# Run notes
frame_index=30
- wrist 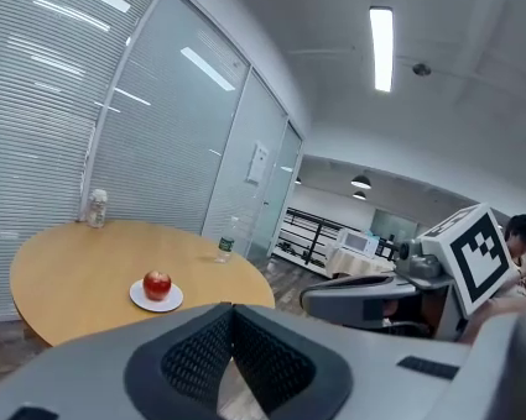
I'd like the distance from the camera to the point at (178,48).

Somewhere near 92.8 cm.

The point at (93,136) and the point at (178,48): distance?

Close to 79.7 cm.

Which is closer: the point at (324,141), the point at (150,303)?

The point at (150,303) is in front.

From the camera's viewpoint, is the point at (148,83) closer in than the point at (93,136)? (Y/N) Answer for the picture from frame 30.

N.

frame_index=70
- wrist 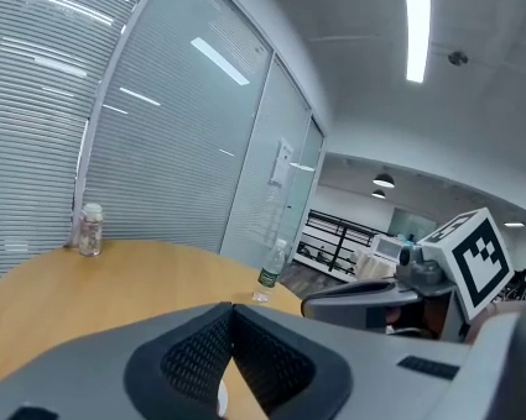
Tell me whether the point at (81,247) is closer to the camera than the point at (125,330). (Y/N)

N.

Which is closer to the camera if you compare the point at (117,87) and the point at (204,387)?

Closer: the point at (204,387)

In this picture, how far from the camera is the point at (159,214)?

Roughly 91.5 cm from the viewpoint.

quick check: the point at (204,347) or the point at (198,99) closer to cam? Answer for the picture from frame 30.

The point at (204,347), I think.

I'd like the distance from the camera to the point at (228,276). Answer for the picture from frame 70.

Its depth is about 69.2 cm.

